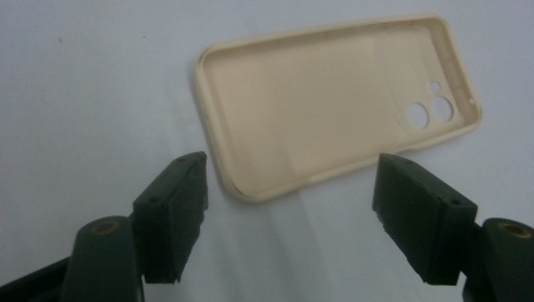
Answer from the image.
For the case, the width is 8.6 cm.
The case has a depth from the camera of 16.0 cm.
